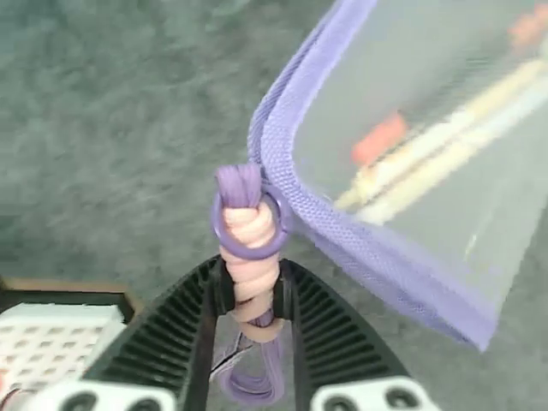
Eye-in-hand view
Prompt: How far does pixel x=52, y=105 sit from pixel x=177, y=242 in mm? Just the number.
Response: 89

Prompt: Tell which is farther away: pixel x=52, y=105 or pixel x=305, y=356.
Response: pixel x=52, y=105

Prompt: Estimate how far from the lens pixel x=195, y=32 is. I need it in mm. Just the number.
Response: 183

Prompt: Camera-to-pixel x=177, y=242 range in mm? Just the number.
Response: 209

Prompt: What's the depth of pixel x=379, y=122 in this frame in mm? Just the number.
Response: 195

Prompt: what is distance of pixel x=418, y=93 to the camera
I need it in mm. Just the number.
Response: 198

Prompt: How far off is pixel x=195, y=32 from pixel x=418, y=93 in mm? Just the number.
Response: 114

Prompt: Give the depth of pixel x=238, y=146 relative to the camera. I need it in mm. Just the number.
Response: 201

